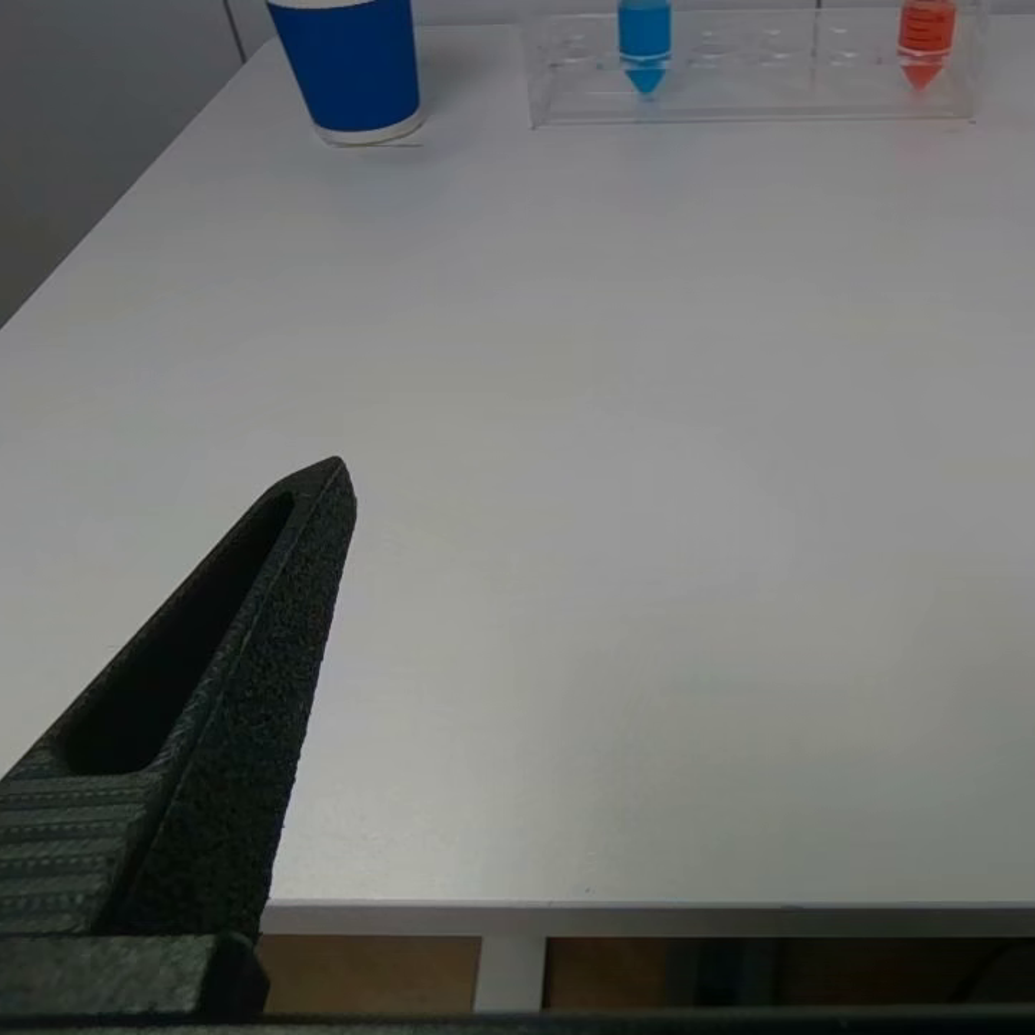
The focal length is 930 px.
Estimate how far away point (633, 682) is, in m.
0.26
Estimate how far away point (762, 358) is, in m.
0.36
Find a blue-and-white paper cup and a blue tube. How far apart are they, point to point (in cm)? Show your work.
Blue-and-white paper cup: pixel (368, 74), depth ≈ 46.6 cm
Blue tube: pixel (643, 69), depth ≈ 49.4 cm
Offset in the image plane ≈ 13.9 cm
Depth offset = 49.4 − 46.6 = 2.8 cm
Distance = √(offset in the image plane² + depth offset²) = √(13.9² + 2.8²) = 14.2 cm
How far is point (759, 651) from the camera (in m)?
0.26
